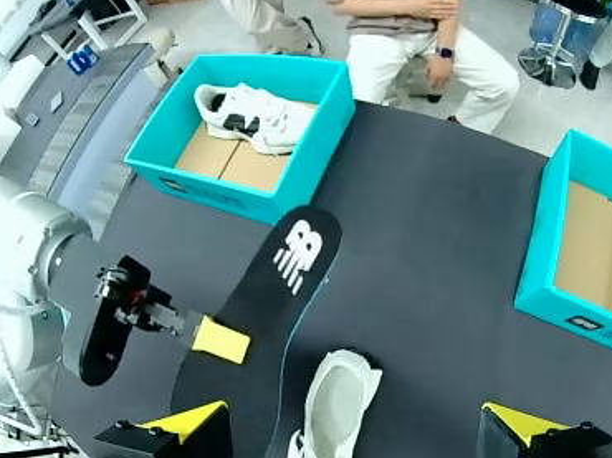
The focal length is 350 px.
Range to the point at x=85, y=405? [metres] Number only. 0.620
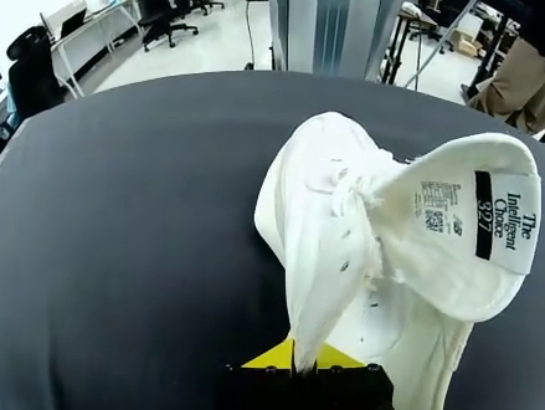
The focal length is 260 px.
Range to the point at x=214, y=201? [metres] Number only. 0.259
